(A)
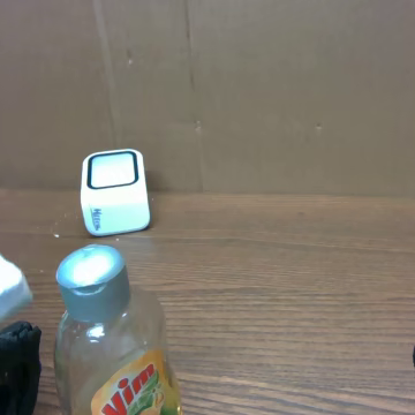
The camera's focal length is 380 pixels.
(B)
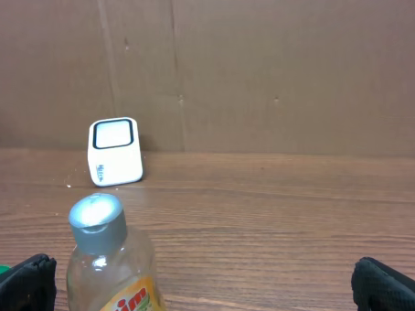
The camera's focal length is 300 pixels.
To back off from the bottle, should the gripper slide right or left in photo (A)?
right

